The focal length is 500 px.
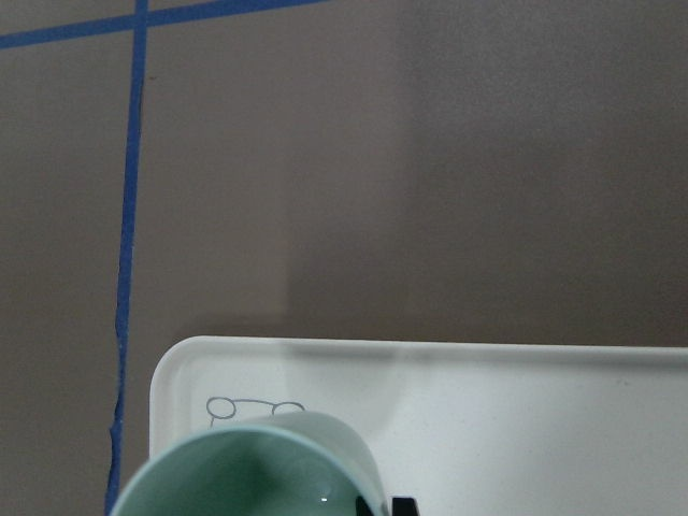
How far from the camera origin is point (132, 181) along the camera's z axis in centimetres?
31.2

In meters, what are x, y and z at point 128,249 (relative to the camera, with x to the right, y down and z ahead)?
(-0.135, -0.004, 0.311)

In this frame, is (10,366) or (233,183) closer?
(233,183)

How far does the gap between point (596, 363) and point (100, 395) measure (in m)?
0.28

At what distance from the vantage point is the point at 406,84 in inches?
10.38

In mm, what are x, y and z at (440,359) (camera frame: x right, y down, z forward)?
(48, 52, 249)

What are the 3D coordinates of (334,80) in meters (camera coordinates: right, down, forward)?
(-0.005, -0.098, 0.276)

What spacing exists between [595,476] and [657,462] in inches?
1.07

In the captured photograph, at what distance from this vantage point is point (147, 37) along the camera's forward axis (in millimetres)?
313

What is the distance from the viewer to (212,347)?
0.28 meters

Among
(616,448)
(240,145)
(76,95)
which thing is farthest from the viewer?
(76,95)

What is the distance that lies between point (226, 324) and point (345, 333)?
0.07 metres

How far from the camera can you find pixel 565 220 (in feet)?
0.78

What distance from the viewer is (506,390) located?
0.24m

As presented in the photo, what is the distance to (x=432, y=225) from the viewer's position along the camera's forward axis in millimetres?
257

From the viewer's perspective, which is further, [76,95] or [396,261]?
[76,95]

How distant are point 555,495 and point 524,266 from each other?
0.357ft

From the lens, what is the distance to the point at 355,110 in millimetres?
271

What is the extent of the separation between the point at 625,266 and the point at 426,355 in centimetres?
10.2

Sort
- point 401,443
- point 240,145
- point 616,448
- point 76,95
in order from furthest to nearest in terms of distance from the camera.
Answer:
point 76,95 → point 240,145 → point 401,443 → point 616,448

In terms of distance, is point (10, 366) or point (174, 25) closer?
point (174, 25)

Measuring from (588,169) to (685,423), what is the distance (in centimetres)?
12.2

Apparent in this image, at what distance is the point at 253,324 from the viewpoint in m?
0.28
